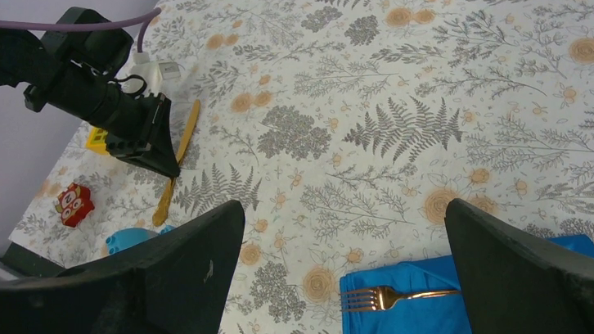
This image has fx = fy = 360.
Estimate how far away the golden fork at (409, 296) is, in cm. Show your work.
True span ≈ 11.1 cm
Edge pixels: (341, 300), (447, 295)
Apparent span = √((447 − 341)² + (300 − 295)²) = 106 px
Depth = focal length × true span ÷ apparent span = 360 × 11.1 ÷ 106 = 37.7 cm
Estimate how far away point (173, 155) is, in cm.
54.8
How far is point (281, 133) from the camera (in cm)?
53.1
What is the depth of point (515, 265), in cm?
8.9
